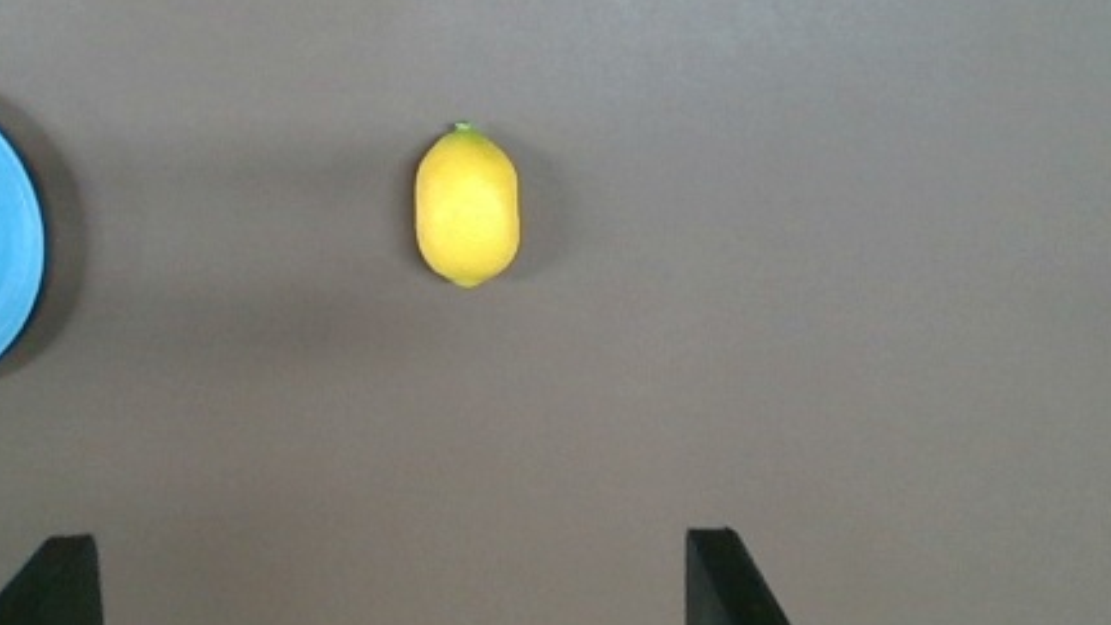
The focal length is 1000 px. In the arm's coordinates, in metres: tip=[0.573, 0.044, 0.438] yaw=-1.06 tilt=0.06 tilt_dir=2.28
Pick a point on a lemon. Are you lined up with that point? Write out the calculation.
Lemon: at (466, 209)
Spot straight below the gripper: (477, 205)
Gap right in the image ≈ -0.006 m
Gap up in the image ≈ -0.002 m
Image right, in the arm's axes = (cos(yaw), sin(yaw)) = (cos(-1.06), sin(-1.06)) = (0.489, -0.872)
Image up, in the arm's axes = (-sin(yaw), cos(yaw)) = (0.872, 0.489)
Move = gap right × image right + gap up × image up = -0.006 × (0.489, -0.872) + (-0.002) × (0.872, 0.489) = (-0.005, 0.004) m
Target = tip + move = (0.573, 0.044) + (-0.005, 0.004) = (0.568, 0.048) m
Length of the move = √((-0.005)² + 0.004²) = 0.006 m
Lined up (within 0.02 m)? 0.006 < 0.02, so yes
